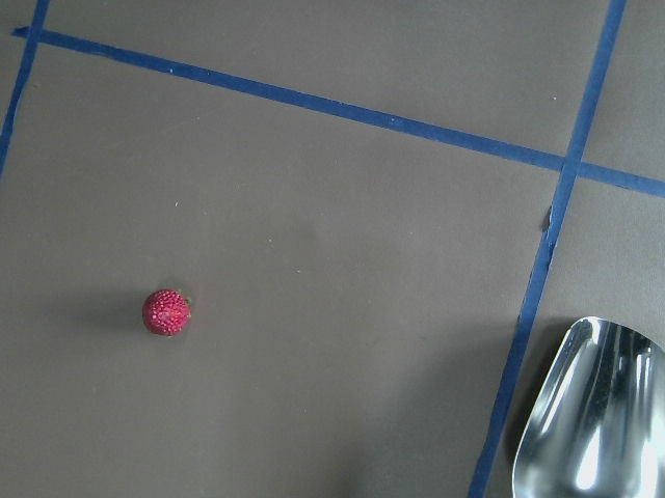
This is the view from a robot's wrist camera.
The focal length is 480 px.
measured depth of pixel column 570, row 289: 12.5 inches
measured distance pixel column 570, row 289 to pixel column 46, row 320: 14.7 inches
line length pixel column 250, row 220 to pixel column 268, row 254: 1.1 inches
